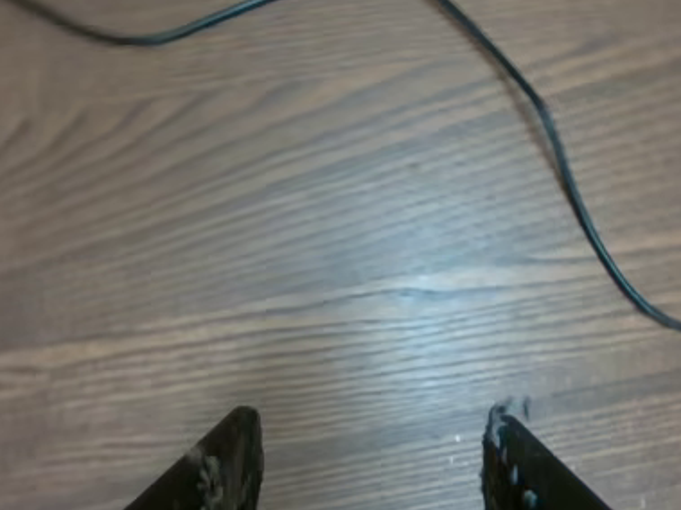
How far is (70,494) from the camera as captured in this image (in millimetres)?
290

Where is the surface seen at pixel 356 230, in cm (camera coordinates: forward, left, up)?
(31.1, -0.9, 1.3)

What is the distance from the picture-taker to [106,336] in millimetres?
303

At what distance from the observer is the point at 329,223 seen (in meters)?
0.312

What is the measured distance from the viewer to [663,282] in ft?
0.997

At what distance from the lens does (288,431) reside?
0.293 m

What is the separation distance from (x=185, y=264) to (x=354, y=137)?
0.113 metres

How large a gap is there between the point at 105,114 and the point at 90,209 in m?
0.054

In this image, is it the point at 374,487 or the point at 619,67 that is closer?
the point at 374,487

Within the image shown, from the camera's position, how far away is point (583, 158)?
0.317 meters

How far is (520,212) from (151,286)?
0.650 ft

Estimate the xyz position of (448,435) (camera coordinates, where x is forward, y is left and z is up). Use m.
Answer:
(0.292, -0.054, -0.090)

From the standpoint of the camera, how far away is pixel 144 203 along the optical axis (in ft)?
1.033

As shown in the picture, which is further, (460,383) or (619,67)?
(619,67)

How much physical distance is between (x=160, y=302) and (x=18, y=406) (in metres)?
0.082

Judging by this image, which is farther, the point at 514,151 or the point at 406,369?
the point at 514,151

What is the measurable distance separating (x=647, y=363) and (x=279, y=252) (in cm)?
20.2

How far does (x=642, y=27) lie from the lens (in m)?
0.331

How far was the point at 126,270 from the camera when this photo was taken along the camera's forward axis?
0.309m

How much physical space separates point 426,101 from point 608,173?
110 millimetres

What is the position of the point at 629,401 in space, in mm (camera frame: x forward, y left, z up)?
(293, -150, -76)
